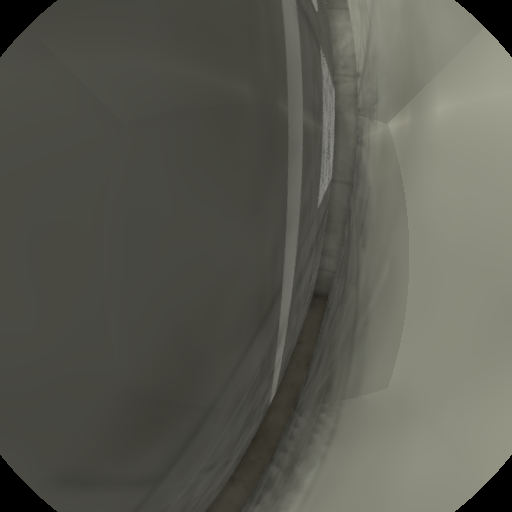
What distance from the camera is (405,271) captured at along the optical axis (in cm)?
18.0

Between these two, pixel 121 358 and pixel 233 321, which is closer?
pixel 121 358

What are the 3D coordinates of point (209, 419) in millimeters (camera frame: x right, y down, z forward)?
(-81, 286, 250)

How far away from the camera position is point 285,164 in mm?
324

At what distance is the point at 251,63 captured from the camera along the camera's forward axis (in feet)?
0.480

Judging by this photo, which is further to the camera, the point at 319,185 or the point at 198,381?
the point at 319,185

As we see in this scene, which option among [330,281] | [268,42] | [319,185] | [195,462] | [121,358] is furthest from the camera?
[330,281]

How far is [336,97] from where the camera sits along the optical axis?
46.03 inches

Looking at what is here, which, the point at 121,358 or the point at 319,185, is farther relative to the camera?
the point at 319,185

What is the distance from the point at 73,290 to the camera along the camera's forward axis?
0.220ft

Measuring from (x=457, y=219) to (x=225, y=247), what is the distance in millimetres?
213

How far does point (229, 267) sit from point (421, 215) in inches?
8.83

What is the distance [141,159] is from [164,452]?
1.044ft

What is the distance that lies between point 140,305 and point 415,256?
253mm

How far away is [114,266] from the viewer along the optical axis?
9.0 centimetres

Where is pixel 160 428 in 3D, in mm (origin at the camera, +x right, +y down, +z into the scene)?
(-105, 189, 136)

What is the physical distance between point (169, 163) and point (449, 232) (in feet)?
0.688

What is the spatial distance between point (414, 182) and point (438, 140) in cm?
7.8

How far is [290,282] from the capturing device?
0.609m

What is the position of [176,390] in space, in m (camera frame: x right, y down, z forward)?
(-0.084, 0.142, 0.160)

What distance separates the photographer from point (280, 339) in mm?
721

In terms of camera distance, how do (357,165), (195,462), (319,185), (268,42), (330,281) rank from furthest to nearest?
(330,281) > (357,165) > (319,185) > (195,462) > (268,42)

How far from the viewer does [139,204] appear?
0.098 meters
